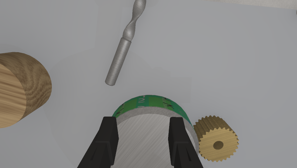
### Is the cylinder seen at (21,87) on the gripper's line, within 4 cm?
no

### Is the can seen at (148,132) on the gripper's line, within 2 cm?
no

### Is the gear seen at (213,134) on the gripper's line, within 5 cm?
no

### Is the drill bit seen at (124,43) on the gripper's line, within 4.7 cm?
yes

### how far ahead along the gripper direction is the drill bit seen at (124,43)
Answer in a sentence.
The forward offset of the drill bit seen at (124,43) from the gripper's fingertips along the approach axis is 6.8 cm.

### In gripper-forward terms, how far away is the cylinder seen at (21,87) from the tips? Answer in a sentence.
Along the gripper's pointing direction, the cylinder seen at (21,87) lies ahead of the fingertips by 3.5 cm.

